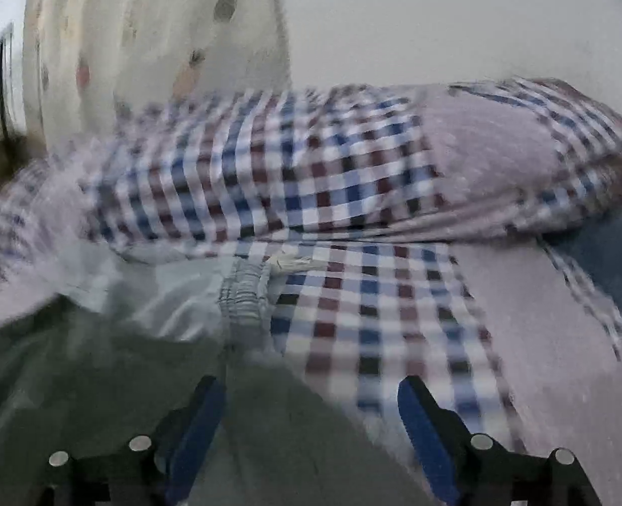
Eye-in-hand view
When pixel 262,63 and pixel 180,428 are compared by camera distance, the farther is pixel 262,63.
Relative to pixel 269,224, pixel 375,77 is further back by 28.4 cm.
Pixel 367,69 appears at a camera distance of 77.5 cm.
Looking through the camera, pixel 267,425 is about 20.2 cm away.
